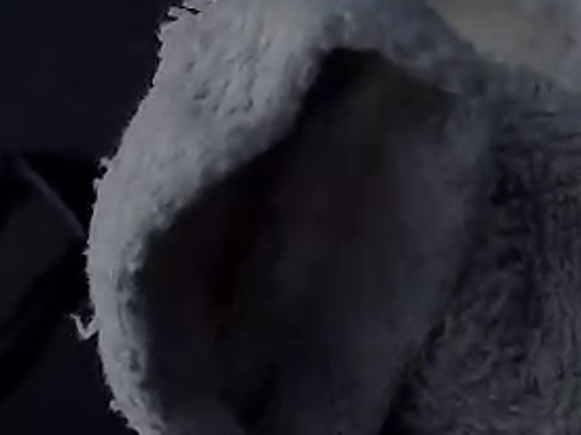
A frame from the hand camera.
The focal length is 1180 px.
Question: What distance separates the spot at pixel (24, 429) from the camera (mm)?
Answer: 438

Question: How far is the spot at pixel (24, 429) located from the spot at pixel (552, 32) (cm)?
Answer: 30.4

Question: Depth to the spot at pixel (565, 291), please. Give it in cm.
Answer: 14.1

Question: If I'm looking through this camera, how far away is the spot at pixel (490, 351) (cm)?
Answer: 13.9

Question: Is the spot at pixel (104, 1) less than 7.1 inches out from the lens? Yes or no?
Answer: No

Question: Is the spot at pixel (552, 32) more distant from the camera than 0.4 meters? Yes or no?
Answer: No

